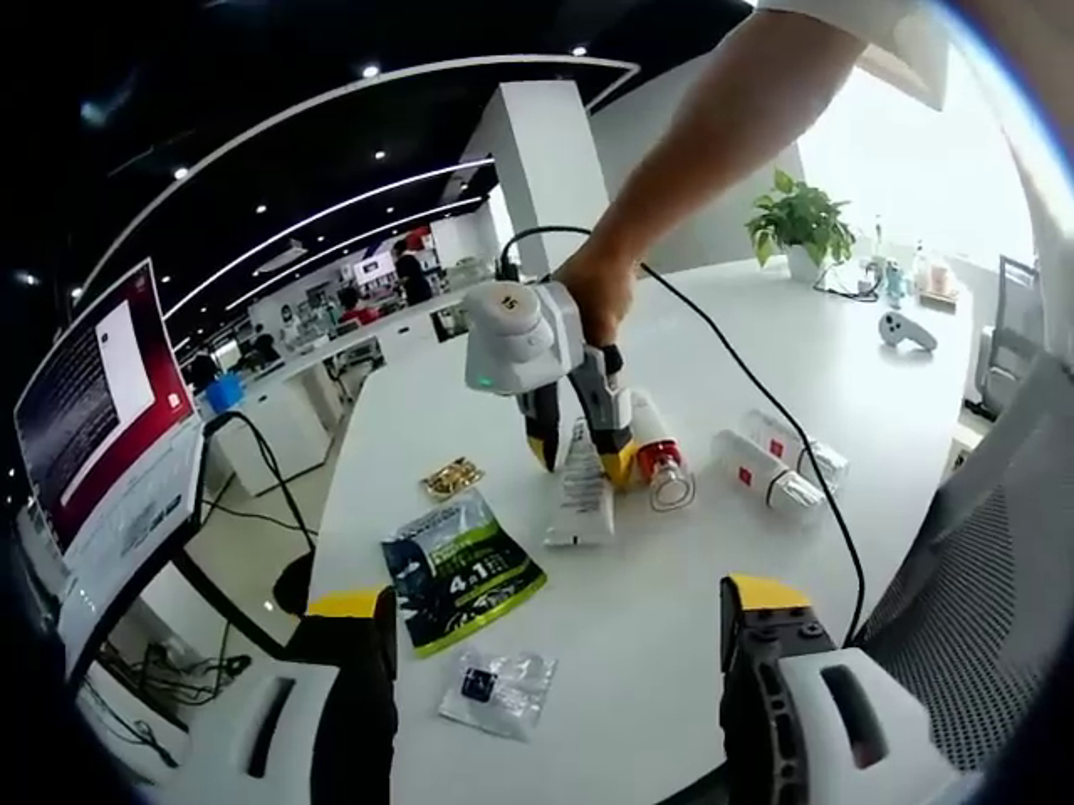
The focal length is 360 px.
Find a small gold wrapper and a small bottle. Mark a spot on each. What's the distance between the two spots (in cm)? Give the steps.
Small gold wrapper: pixel (460, 473), depth ≈ 39.7 cm
Small bottle: pixel (662, 465), depth ≈ 28.5 cm
Offset across the image ≈ 19.9 cm
Depth offset = 39.7 - 28.5 = 11.2 cm
Total distance = √(offset across the image² + depth offset²) = √(19.9² + 11.2²) = 22.8 cm
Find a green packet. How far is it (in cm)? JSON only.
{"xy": [460, 574], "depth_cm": 26.5}
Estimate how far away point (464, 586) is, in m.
0.254
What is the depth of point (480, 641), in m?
0.207
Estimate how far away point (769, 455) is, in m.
0.258
